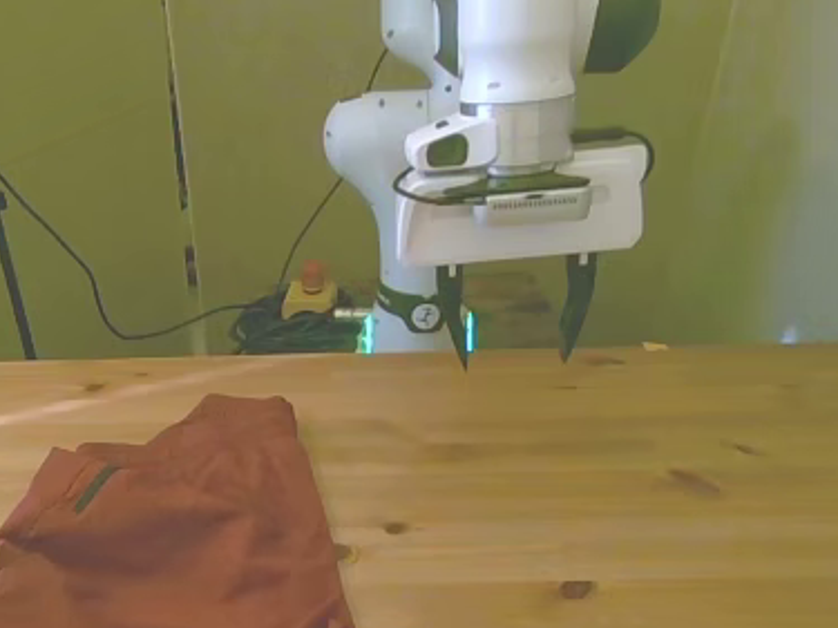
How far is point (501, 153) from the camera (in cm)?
65.4
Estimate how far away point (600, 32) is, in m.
0.690
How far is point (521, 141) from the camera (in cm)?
64.7
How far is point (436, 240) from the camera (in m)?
0.708
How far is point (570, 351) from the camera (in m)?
0.755
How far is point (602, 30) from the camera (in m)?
0.689
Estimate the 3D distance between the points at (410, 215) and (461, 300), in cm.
9.0
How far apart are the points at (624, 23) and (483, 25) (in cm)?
14.0
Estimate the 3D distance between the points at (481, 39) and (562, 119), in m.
0.084
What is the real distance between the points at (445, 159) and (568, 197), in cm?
10.8
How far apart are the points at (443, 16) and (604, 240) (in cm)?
21.6
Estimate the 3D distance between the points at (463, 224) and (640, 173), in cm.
13.9
